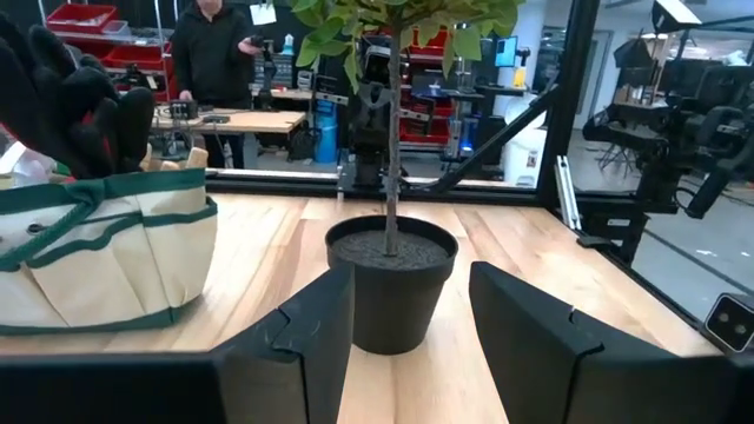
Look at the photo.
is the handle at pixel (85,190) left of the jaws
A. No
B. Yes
B
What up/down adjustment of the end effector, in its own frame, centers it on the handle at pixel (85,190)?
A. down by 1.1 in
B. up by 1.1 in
A
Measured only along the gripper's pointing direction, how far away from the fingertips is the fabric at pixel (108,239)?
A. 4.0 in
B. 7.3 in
B
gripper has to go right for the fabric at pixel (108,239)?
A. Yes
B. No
B
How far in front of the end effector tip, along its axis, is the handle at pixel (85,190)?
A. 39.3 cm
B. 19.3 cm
B
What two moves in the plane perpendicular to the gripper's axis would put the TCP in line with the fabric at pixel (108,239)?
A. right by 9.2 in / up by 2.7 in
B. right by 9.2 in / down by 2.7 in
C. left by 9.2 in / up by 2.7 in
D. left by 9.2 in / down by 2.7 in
D
